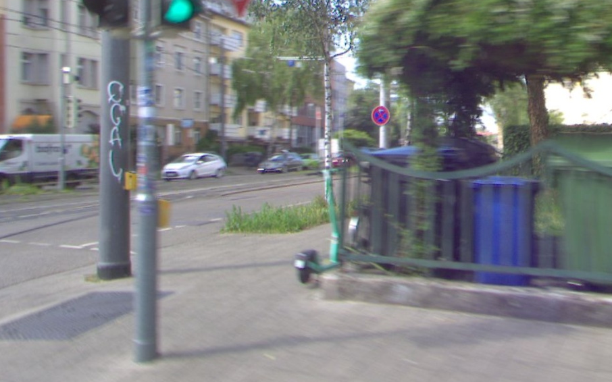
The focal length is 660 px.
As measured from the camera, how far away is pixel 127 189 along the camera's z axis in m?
8.35

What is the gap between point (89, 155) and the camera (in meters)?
30.8

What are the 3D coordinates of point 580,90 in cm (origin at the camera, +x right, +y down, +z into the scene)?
(370, -129, 843)

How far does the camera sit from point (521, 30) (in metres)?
5.04

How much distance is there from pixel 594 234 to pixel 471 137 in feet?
14.5

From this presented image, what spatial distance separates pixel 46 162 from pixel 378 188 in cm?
2508

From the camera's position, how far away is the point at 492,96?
9.11 meters

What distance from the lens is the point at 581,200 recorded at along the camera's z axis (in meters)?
5.16

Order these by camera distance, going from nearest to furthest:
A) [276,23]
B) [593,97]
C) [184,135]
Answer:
[593,97] → [276,23] → [184,135]

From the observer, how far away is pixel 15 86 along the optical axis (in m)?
45.0

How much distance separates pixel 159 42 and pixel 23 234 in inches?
360

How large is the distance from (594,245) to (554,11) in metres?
1.86

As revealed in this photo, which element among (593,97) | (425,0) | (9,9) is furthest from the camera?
(9,9)

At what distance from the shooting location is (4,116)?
44483 millimetres

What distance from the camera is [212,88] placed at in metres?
68.8

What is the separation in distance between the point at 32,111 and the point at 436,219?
148 ft

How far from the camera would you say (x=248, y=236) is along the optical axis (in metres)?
11.7

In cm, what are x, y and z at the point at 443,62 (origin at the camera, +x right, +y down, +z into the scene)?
(125, -112, 586)

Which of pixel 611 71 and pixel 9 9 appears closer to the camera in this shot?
pixel 611 71

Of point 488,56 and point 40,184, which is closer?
point 488,56

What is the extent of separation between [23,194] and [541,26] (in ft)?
73.1

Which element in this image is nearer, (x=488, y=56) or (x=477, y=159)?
(x=488, y=56)

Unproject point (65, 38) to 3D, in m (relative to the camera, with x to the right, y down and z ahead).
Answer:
(-15.37, -9.74, 46.46)
